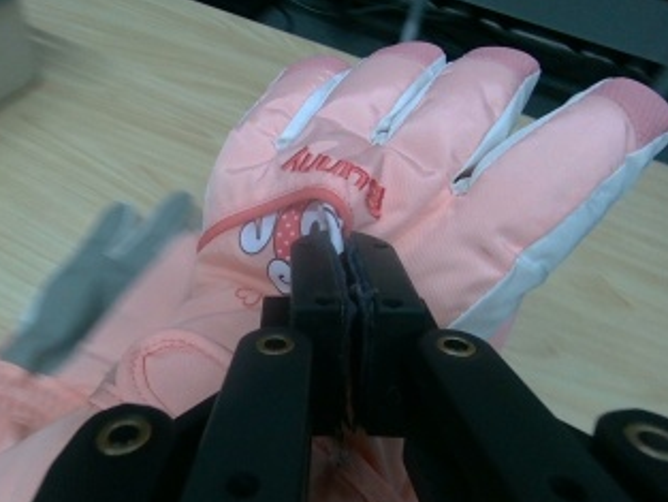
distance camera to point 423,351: 7.2 centimetres
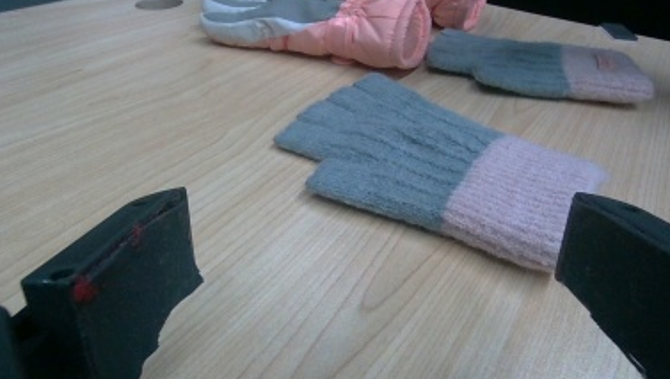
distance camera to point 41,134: 22.6 centimetres
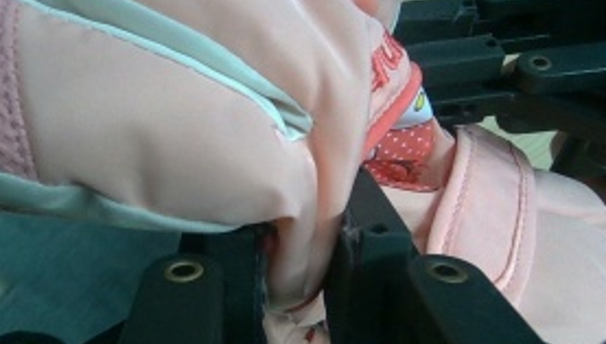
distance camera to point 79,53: 6.3 centimetres
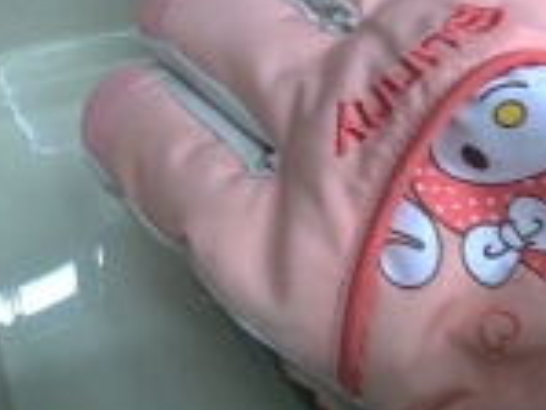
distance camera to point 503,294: 11.4 centimetres
